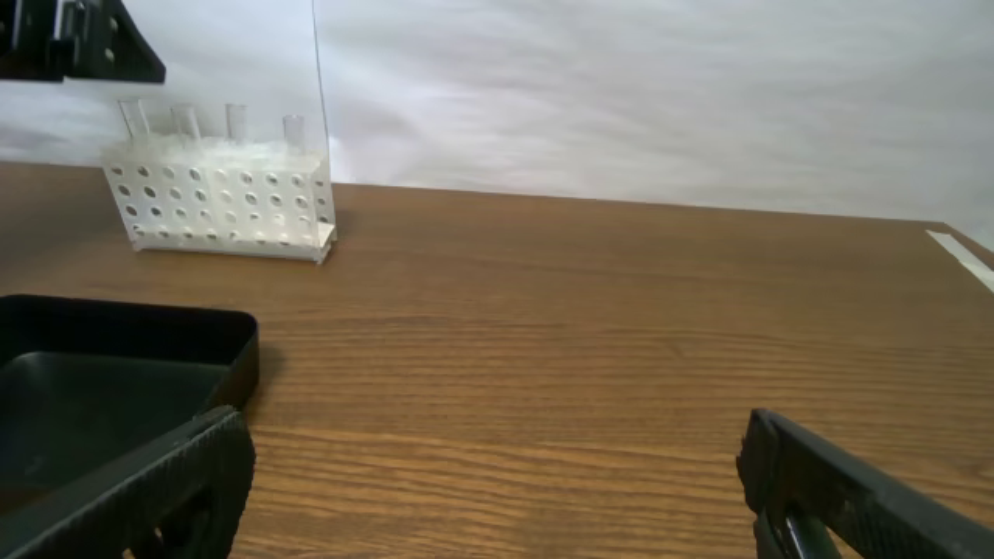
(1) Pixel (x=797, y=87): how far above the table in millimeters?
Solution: Its height is 148 millimetres.
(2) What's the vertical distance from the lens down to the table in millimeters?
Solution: It's 248 millimetres up.
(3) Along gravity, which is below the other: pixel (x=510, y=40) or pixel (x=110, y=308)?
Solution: It's pixel (x=110, y=308).
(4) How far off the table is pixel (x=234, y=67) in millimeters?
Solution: It's 126 millimetres up.
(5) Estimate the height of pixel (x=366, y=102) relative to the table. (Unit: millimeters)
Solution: Its height is 98 millimetres.
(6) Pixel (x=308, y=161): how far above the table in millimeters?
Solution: It's 88 millimetres up.
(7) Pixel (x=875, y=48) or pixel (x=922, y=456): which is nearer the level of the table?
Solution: It's pixel (x=922, y=456).
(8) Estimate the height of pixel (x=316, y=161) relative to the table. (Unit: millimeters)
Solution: It's 88 millimetres up.
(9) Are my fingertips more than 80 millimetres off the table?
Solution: Yes.
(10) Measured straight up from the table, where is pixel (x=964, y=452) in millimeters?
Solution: It's 0 millimetres up.
